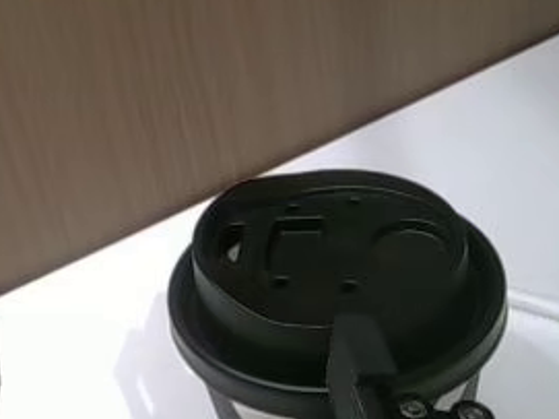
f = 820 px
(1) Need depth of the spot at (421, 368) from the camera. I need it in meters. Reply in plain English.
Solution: 0.20 meters.
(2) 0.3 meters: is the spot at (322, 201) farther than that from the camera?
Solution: No
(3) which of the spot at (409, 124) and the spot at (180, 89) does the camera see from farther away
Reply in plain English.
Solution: The spot at (409, 124) is the more distant one.
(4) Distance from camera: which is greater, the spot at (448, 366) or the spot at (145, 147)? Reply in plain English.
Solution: The spot at (145, 147) is deeper.
